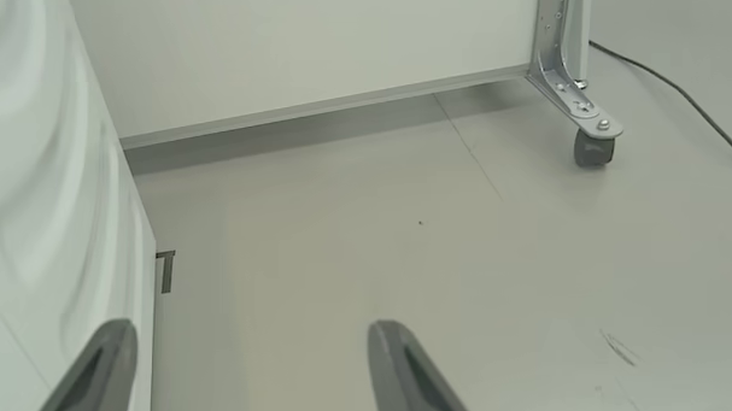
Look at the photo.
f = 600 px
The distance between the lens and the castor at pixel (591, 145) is 87.9 cm.
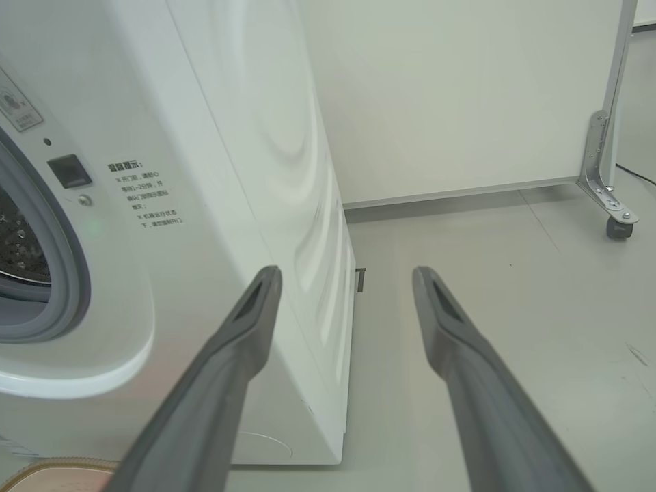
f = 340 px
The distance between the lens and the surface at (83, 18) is 16.8 cm.
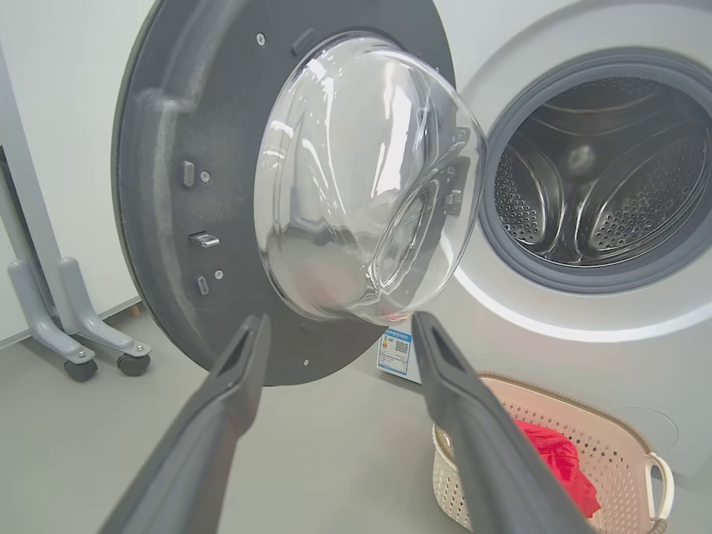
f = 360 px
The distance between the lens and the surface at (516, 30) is 50.4 cm.
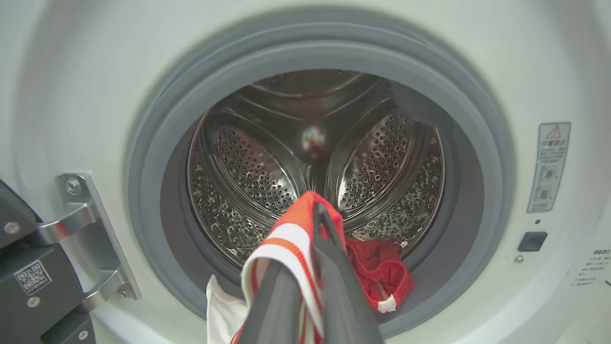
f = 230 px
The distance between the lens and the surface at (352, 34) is 14.3 cm.
